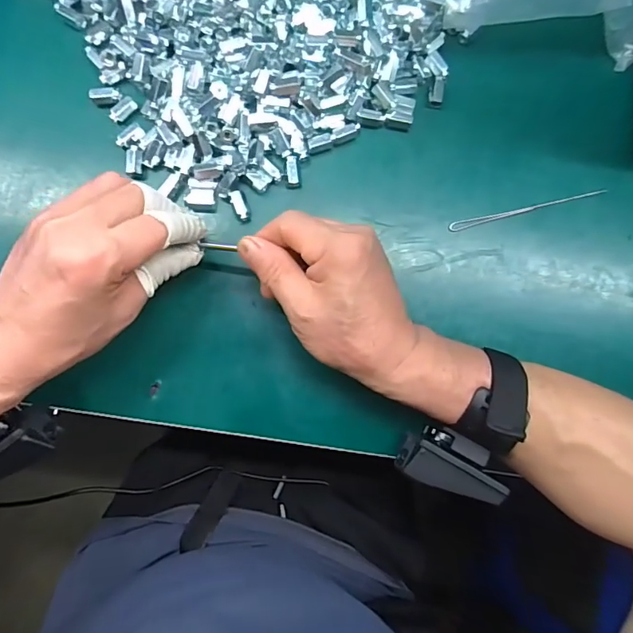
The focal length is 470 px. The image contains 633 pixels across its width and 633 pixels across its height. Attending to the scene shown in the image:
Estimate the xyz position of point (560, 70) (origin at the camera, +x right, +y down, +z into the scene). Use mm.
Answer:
(200, -202, 366)

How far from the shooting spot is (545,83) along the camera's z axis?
367mm

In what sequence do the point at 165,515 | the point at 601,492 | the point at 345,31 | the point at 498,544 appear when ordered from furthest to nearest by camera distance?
the point at 498,544 > the point at 165,515 > the point at 345,31 > the point at 601,492

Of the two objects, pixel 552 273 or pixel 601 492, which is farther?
pixel 552 273

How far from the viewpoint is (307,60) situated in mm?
331

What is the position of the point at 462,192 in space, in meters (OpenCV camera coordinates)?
(0.114, -0.097, 0.356)

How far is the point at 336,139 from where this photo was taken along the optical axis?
1.143ft

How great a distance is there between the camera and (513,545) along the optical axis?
0.825 metres

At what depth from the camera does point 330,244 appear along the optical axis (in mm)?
275

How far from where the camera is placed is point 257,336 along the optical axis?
352mm

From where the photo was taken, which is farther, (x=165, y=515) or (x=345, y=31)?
(x=165, y=515)

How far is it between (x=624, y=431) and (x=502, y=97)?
0.856ft

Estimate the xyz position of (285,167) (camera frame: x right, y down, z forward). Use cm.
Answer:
(-2.3, -11.4, 34.7)

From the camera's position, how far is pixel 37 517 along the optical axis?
111.4 centimetres

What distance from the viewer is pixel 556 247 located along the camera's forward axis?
35.5 centimetres

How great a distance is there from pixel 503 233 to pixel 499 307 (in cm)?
5.7

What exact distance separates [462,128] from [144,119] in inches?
9.71

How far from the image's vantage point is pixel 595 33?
1.190 feet

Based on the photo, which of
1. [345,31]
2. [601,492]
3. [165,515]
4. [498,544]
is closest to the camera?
[601,492]

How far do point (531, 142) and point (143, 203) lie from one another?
0.968ft

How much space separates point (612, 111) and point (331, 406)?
0.321 metres

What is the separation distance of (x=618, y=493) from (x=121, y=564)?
1.291 feet

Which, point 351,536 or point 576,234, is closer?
point 576,234
